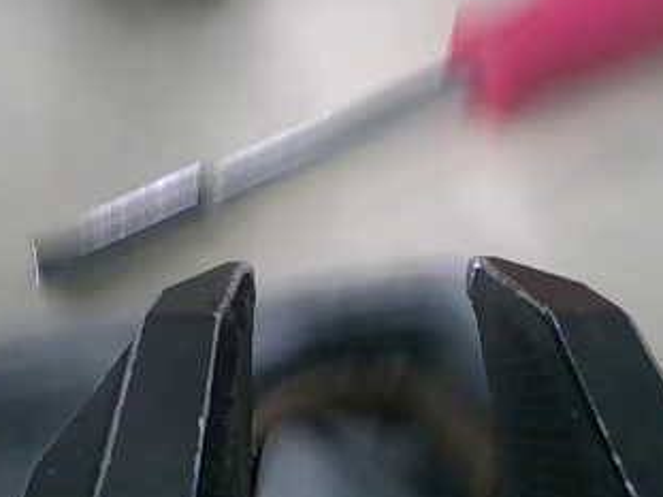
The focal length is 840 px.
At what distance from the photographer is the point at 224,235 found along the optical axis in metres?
0.146

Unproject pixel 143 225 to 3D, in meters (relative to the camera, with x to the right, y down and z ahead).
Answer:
(-0.033, -0.004, 0.148)

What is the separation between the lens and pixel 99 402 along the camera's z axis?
67 millimetres

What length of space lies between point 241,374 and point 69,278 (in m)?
0.074

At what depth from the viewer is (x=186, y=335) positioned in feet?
0.239

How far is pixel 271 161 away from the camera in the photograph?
0.157 metres

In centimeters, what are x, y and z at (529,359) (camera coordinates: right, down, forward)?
(1.8, 1.0, 7.9)

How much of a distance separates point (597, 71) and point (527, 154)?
22 millimetres

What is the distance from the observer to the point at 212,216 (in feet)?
0.487

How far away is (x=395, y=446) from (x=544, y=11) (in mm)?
84

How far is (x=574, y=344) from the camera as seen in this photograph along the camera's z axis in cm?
7.2

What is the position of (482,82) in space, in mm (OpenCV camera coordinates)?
(27, -30, 155)

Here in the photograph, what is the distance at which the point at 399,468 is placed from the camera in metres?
0.113

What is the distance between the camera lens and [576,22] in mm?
153

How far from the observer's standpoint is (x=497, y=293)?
0.090 meters

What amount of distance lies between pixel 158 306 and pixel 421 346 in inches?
2.07

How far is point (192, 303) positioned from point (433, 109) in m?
0.096
